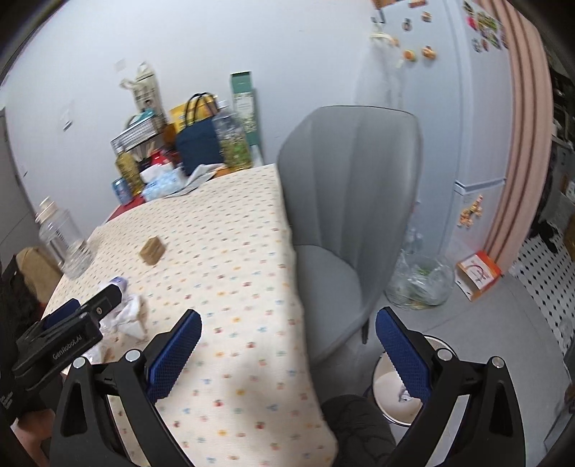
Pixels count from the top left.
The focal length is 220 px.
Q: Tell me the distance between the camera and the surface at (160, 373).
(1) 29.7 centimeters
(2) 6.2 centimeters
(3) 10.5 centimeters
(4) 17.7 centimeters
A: 2
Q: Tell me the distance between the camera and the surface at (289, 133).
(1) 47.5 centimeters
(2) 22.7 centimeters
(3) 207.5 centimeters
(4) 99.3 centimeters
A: 4
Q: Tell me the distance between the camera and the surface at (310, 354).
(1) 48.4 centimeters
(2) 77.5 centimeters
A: 1
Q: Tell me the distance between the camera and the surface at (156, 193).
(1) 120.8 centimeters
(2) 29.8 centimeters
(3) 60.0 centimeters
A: 3
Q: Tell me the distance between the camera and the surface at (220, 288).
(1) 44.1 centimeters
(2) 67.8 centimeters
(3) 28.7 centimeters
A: 3
